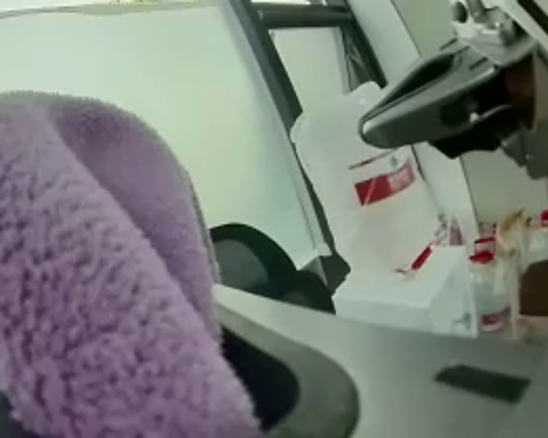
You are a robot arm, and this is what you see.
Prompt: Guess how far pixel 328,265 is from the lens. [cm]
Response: 151 cm

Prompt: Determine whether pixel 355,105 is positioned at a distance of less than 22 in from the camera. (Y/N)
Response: N

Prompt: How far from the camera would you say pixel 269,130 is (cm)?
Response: 138 cm

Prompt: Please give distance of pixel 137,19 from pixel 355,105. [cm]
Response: 87 cm

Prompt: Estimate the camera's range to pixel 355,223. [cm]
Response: 85 cm

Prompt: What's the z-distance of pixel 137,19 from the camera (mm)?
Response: 968 mm

